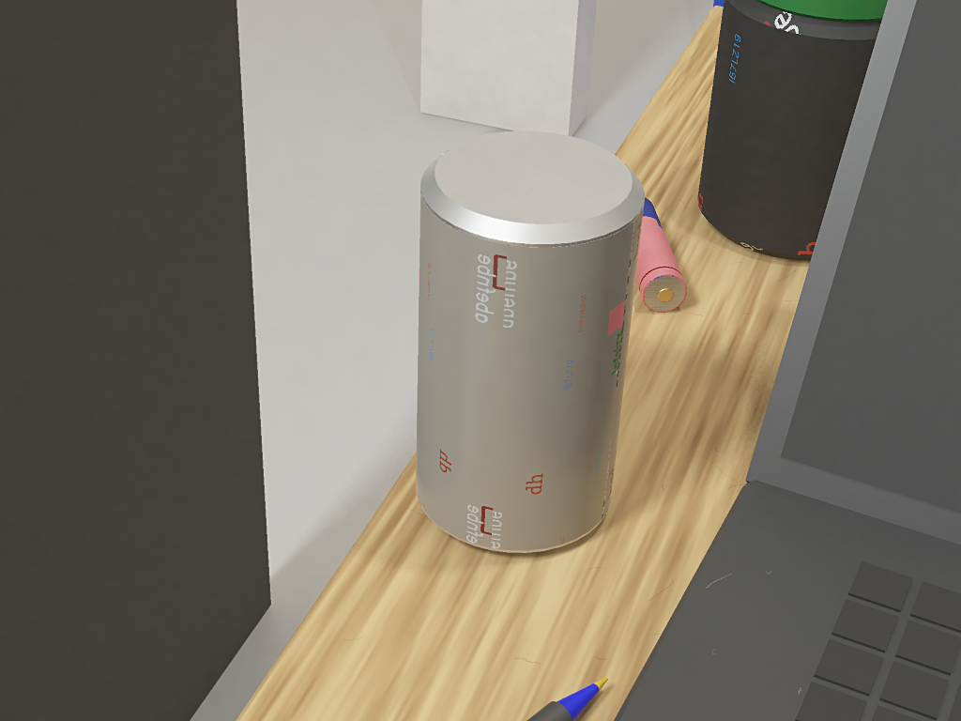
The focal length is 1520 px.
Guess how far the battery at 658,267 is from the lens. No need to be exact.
61 centimeters
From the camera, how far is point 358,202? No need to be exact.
193 centimeters
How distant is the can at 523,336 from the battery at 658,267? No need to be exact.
18 centimeters
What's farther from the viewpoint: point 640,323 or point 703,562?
point 640,323
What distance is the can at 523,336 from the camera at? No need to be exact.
44 centimeters
